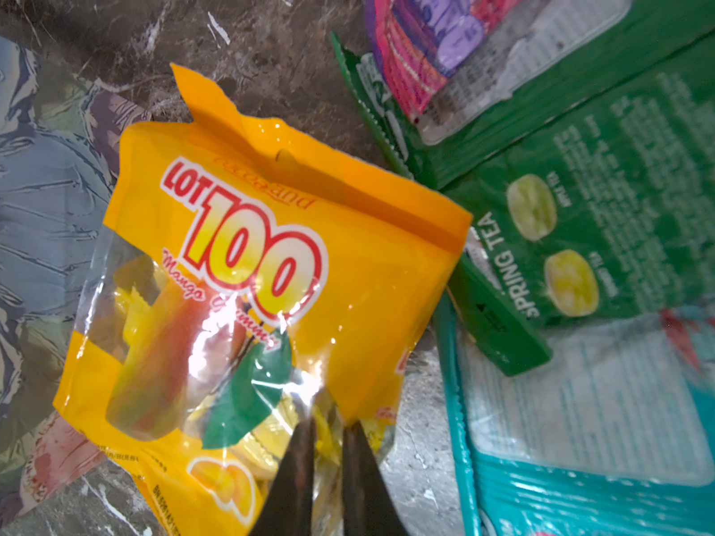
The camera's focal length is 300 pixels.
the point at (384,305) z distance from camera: 8.6 cm
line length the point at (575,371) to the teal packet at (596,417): 1.2 cm
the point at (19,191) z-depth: 13.2 cm
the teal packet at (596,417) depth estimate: 9.6 cm
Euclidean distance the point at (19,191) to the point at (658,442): 26.4 cm
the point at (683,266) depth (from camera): 8.5 cm
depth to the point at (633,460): 9.1 cm
